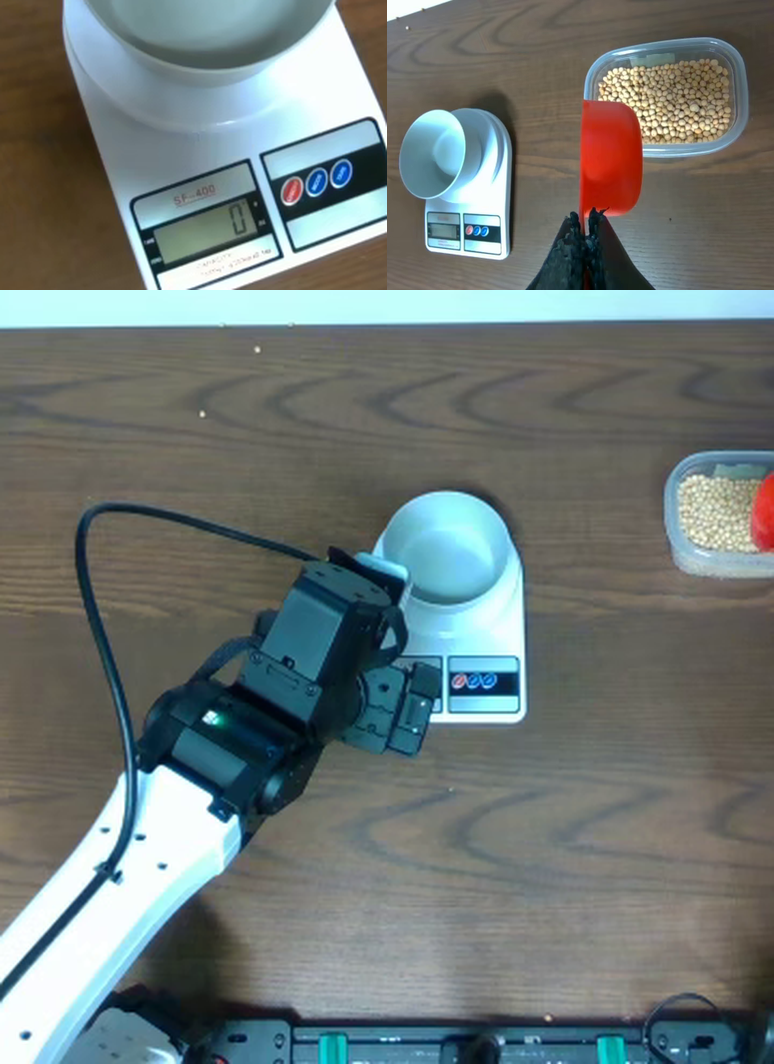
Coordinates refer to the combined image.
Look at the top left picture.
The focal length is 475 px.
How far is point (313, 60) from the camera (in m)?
0.256
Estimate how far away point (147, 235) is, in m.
0.244
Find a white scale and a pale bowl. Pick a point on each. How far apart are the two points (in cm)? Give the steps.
White scale: at (316, 101), depth: about 25.6 cm
Pale bowl: at (208, 0), depth: about 24.5 cm
Offset across the image: about 7.7 cm
Depth offset = 25.6 - 24.5 = 1.1 cm
Total distance = sqrt(offset across the image^2 + depth offset^2) = sqrt(7.7^2 + 1.1^2) = 7.8 cm
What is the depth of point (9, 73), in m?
0.277
